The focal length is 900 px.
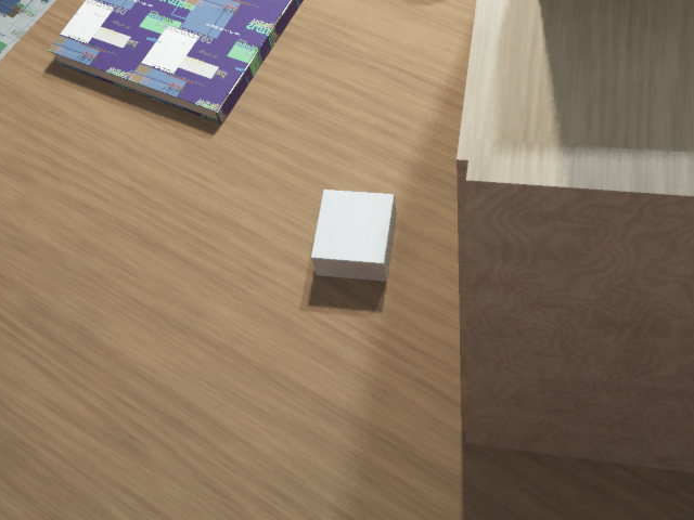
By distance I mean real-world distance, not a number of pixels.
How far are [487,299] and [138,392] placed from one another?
28.6 cm

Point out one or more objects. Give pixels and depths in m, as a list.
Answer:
- block [355,235]: 0.547 m

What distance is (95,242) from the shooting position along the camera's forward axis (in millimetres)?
596

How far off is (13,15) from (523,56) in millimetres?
1779

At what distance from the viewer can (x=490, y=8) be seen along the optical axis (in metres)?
0.29

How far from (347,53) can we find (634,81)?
0.40 meters

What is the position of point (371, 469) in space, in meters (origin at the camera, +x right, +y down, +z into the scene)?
(0.014, 0.118, 0.506)

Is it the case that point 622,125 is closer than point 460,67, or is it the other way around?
point 622,125

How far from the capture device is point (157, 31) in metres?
0.65

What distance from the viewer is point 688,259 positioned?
0.28 meters

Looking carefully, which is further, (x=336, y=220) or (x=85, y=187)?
(x=85, y=187)

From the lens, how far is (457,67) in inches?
24.65

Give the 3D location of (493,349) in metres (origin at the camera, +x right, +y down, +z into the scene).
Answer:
(0.061, 0.037, 0.372)

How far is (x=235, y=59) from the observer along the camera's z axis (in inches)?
24.94

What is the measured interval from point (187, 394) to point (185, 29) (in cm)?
27.4

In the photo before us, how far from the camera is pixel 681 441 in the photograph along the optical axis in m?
0.44

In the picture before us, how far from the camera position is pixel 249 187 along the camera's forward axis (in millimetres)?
601

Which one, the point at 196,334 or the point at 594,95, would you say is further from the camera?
the point at 196,334
